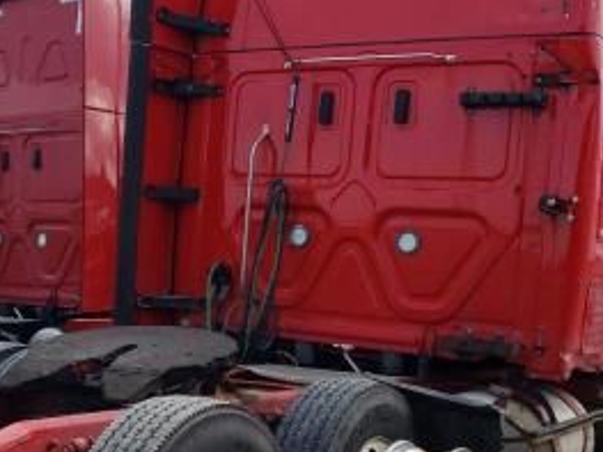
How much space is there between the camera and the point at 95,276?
301 inches

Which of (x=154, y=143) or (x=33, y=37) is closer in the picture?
(x=154, y=143)

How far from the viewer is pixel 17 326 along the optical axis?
8.01 m

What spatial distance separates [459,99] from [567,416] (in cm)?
169

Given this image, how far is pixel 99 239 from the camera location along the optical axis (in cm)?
763

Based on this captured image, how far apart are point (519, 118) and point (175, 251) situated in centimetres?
180

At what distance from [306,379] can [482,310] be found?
2.97 feet

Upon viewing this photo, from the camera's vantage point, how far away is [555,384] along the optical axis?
569 centimetres

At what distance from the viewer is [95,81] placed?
7.60 meters

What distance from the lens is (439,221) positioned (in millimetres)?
5096

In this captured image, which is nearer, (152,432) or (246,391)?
(152,432)

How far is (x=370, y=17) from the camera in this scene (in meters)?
5.31

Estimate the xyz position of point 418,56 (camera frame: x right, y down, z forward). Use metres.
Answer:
(0.53, -0.78, 5.18)

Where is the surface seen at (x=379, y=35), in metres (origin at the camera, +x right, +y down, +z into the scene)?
(0.36, -0.89, 5.27)

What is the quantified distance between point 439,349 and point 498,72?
1263mm

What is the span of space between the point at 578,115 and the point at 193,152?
1.85 meters

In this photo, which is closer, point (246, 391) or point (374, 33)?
point (246, 391)

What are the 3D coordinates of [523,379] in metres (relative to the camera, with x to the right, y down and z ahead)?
(1.02, 0.72, 5.20)

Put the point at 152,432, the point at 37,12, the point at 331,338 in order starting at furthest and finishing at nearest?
the point at 37,12
the point at 331,338
the point at 152,432

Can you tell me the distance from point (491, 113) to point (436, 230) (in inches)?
22.4

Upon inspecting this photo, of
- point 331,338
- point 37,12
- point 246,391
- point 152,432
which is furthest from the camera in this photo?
point 37,12

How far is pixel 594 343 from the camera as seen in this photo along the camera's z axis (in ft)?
17.3

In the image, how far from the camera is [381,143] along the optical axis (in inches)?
205
